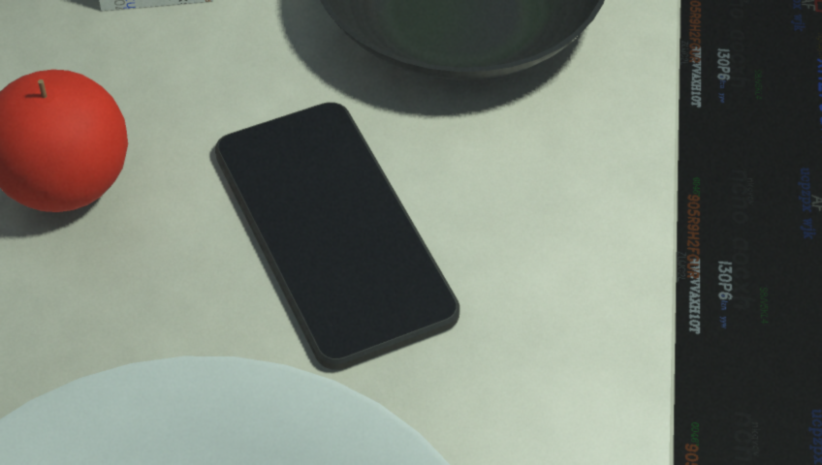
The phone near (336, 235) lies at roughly seven hundred fifty-seven millimetres from the camera.
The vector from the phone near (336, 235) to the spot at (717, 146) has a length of one thousand fifty-four millimetres.
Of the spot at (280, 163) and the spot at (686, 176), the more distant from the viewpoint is the spot at (686, 176).
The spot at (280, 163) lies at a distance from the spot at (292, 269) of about sixty-six millimetres.
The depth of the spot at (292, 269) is seven hundred forty-four millimetres.
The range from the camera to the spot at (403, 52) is eight hundred thirty-five millimetres.
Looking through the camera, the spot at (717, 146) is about one thousand seven hundred thirty-seven millimetres away.
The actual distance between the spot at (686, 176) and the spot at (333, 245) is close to one thousand sixteen millimetres.
